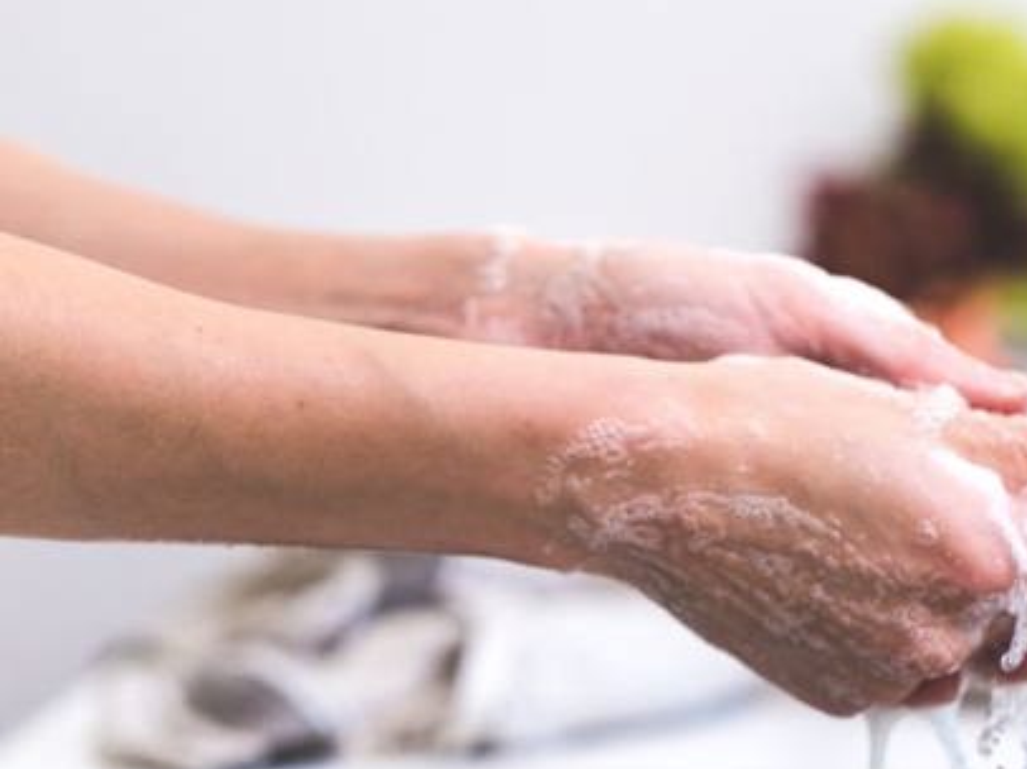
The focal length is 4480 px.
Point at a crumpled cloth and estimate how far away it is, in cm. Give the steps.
Location: (395, 664)
Opposite edges: (92, 679), (724, 653)
Size in the image = sqrt((724 - 92)^2 + (679 - 653)^2) = 633 px
Actual size: about 30.0 cm
Distance = focal length * actual size / size in the image = 4480 * 30.0 / 633 = 212.3 cm
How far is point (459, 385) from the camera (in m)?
1.466
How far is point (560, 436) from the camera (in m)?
1.473
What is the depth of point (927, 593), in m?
1.492
